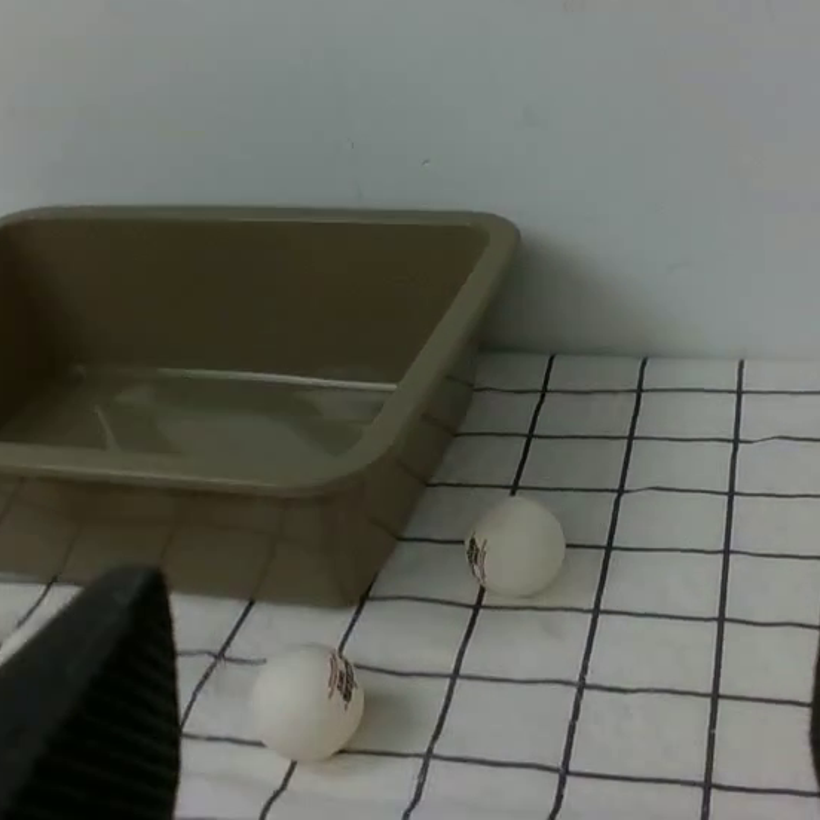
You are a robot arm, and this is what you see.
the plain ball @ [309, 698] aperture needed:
4 cm.
